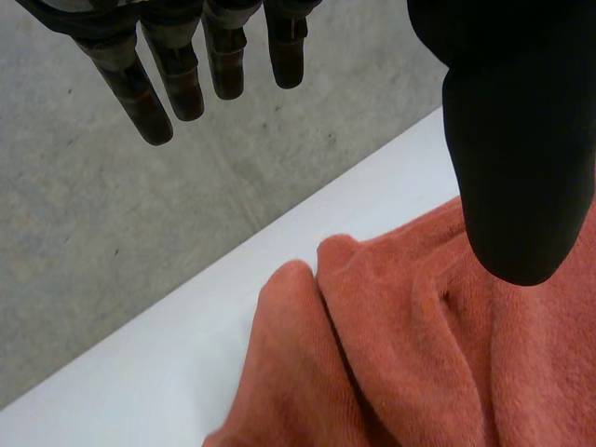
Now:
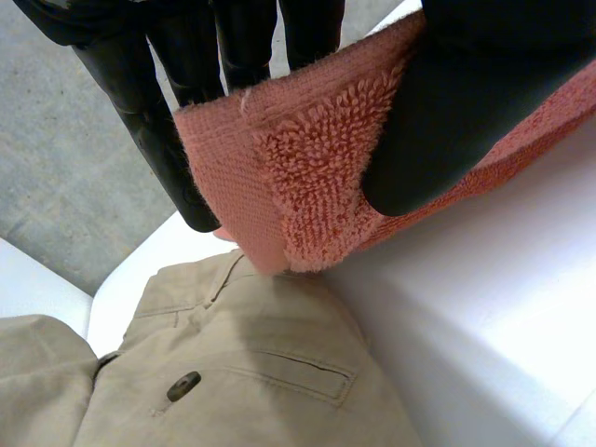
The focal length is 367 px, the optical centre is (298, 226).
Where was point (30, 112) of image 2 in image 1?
out of view
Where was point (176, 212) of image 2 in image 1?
[44, 383]
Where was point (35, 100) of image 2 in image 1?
out of view
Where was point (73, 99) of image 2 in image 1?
out of view
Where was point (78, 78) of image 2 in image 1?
out of view
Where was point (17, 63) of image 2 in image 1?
out of view
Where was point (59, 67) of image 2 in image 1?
out of view
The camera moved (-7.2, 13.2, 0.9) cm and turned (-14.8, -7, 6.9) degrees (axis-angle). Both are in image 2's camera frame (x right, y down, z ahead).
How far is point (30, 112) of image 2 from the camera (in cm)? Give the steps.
In image 1: out of view, so can't triangulate
Estimated depth ≈ 46.9 cm
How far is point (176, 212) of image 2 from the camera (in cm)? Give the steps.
In image 1: (44, 383)
Lens distortion: small
With the camera's turn undone = (44, 383) rotated by (14.8, 7, -6.9) degrees = (133, 296)
Disparity in y = 296 − 212 = 84 px
Pixels from centre = 296 − 226 = 70 px
Depth = (focal length × move down − pixels from centre × move ahead) ÷ disparity = (367 × 13.2 − 70 × 0.9) ÷ 84 = (4844.4 − 63) ÷ 84 = 4781.4 ÷ 84 = 56.9 cm
